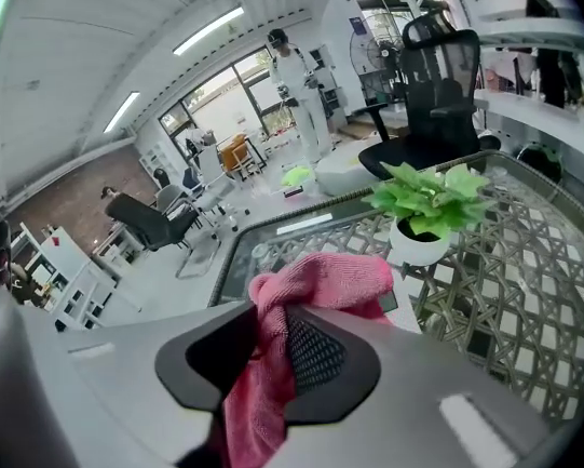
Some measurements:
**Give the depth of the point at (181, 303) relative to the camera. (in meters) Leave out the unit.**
1.171

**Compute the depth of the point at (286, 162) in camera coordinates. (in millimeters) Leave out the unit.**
2721

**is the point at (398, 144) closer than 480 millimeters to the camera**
No.

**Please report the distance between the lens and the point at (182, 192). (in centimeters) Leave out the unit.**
118.8

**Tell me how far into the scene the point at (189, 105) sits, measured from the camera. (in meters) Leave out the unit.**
2.848

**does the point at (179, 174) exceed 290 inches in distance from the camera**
No.

